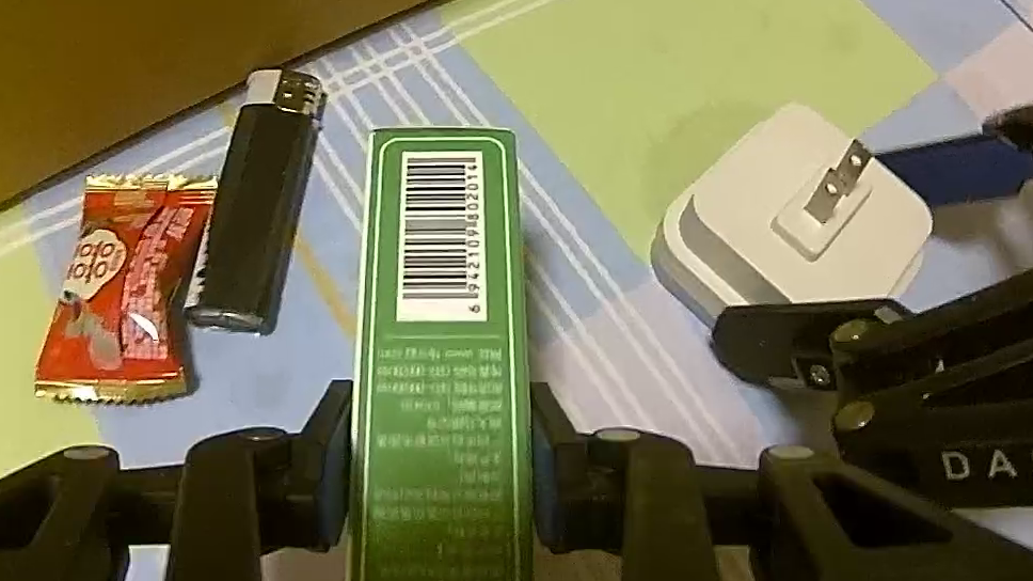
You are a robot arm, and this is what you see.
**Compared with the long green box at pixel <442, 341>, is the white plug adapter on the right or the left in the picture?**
right

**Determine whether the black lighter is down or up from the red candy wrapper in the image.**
up

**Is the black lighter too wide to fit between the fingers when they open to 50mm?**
no

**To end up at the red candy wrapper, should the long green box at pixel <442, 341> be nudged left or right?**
left

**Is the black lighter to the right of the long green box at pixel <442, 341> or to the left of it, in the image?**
left

